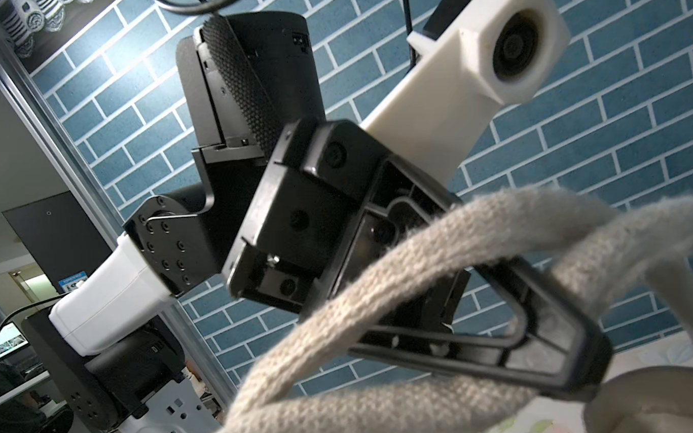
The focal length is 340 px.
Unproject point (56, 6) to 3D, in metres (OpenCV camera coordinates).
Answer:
(-0.451, -0.304, 0.653)

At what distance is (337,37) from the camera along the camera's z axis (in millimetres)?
567

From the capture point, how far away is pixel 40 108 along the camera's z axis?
699mm

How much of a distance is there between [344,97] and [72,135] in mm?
505

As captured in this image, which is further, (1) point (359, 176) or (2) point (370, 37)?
(2) point (370, 37)

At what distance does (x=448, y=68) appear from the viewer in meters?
0.119

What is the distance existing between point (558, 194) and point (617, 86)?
22.92 inches

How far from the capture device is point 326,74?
0.581 metres

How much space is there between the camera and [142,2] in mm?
620

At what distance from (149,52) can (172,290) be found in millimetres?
501

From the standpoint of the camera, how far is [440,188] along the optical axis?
99mm

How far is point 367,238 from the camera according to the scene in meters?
0.110

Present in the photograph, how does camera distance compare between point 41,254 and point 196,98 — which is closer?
point 196,98

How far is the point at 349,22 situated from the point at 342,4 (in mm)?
23

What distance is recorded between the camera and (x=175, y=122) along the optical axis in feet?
2.153

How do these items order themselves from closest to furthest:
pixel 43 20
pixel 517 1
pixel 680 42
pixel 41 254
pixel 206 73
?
pixel 517 1, pixel 206 73, pixel 680 42, pixel 43 20, pixel 41 254

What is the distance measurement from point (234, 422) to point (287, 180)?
64 millimetres

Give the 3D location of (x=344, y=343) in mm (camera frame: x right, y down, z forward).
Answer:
(0, 28, 77)

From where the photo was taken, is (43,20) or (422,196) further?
(43,20)

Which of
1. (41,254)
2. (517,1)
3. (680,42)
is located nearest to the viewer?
(517,1)

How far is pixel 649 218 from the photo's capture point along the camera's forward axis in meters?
0.076

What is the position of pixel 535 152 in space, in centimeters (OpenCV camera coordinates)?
(31.0, -9.5, 53.8)

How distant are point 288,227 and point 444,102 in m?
0.069
